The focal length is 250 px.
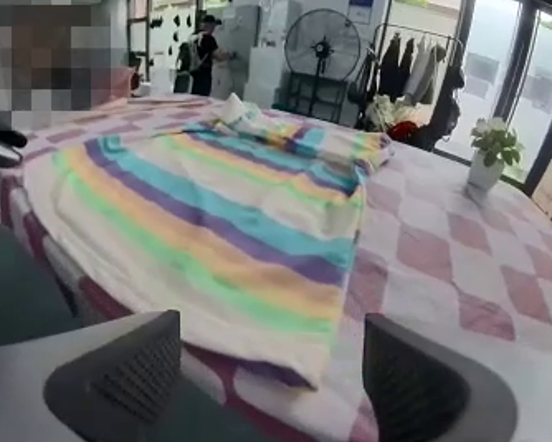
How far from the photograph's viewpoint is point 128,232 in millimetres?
208

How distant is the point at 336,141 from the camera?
43.2 cm

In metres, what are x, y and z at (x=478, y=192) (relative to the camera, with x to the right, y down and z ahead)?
(0.407, -0.048, 0.421)

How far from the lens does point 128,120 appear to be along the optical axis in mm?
492

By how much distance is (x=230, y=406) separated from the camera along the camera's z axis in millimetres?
133

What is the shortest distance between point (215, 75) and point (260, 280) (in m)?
3.93

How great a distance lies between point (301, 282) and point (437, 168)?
0.48 meters

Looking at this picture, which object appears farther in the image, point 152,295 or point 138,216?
point 138,216

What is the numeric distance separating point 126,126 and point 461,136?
3732 millimetres

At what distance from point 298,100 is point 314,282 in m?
3.53

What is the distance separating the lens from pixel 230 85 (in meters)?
3.26

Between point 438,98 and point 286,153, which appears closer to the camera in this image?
point 286,153

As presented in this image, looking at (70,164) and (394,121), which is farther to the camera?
(394,121)

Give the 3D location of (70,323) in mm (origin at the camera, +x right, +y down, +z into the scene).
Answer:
(-818, 432, 806)

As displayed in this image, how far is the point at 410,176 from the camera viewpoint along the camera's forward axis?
0.43m

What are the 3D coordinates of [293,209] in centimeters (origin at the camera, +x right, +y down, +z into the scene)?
(1.9, -1.2, 27.4)

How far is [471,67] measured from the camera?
90.36 inches

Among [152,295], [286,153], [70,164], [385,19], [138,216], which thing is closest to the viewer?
[152,295]

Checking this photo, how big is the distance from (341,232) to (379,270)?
0.05 metres

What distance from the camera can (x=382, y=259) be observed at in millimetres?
233

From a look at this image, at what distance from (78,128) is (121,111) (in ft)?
0.50

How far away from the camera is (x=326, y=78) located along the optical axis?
264.6cm

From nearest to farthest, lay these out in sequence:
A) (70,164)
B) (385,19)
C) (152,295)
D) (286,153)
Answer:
(152,295) < (70,164) < (286,153) < (385,19)
